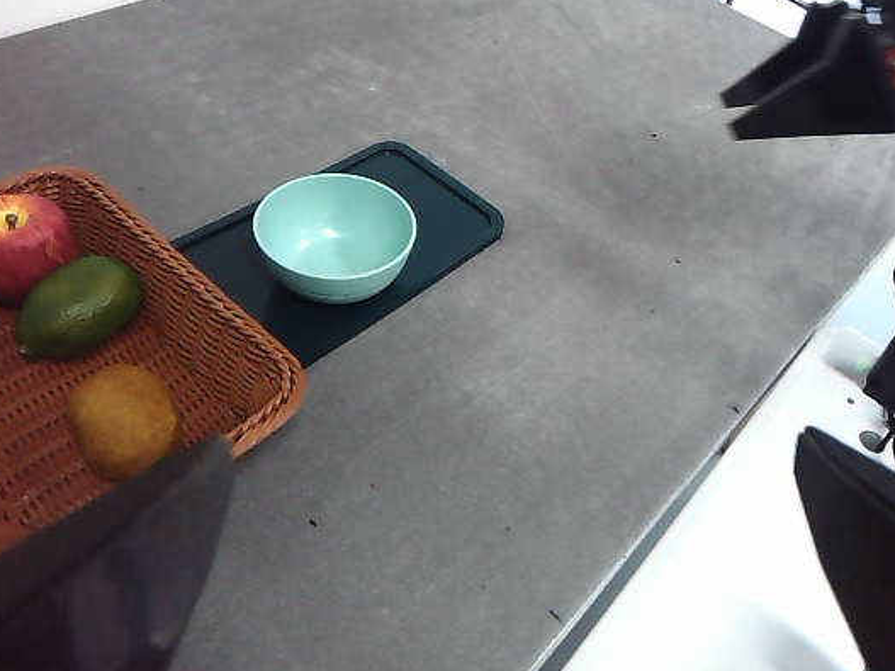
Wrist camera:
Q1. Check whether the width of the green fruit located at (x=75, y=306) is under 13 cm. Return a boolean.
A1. True

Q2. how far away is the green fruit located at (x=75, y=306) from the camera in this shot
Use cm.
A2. Looks like 50 cm.

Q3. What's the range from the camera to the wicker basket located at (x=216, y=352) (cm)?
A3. Around 51 cm.

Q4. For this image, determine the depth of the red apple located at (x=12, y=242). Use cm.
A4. Looks like 50 cm.

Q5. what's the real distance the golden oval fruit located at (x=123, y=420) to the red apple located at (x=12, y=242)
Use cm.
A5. Approximately 15 cm.

